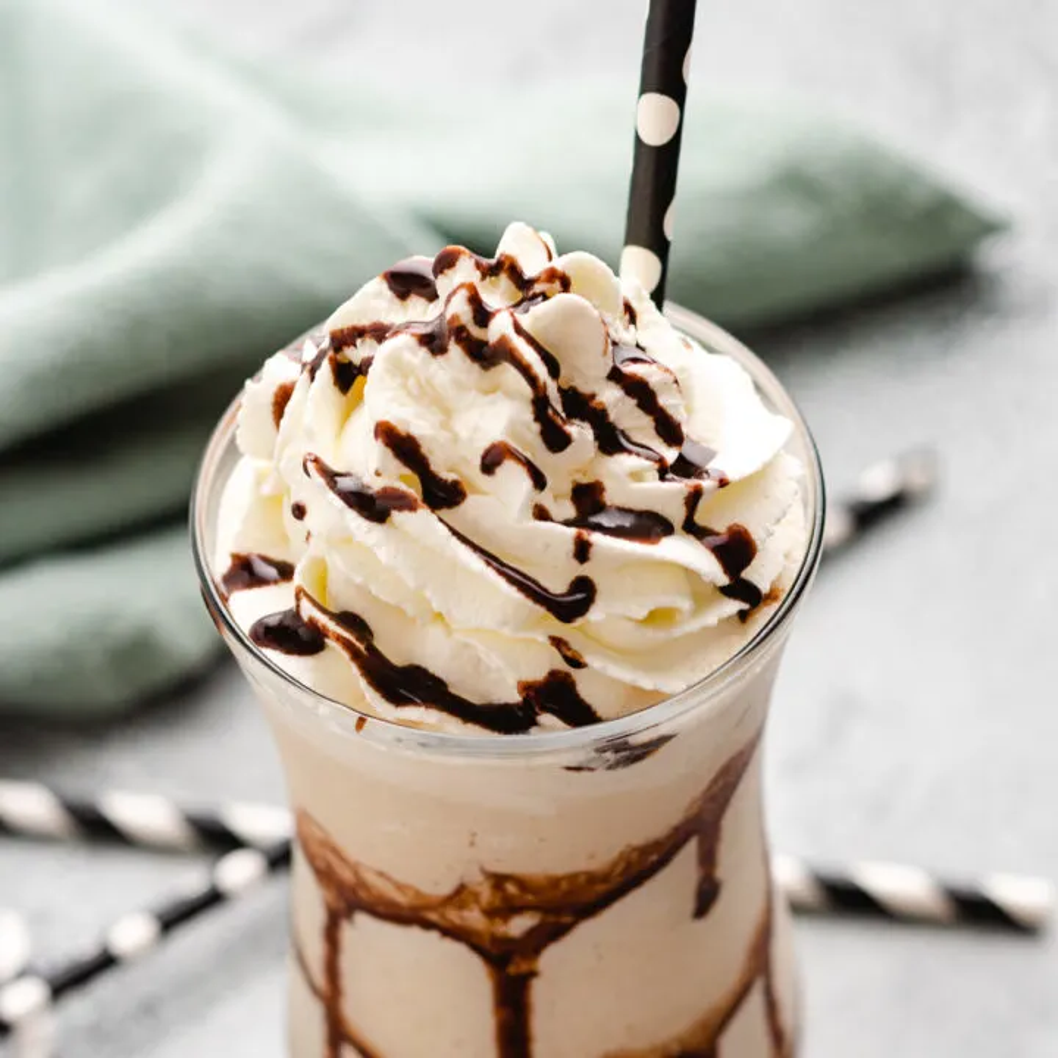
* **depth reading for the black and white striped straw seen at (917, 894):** 16.6 inches
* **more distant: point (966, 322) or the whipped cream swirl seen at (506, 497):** point (966, 322)
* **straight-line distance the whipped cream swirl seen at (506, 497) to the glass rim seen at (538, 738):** 1.1 inches
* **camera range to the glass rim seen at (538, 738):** 10.9 inches
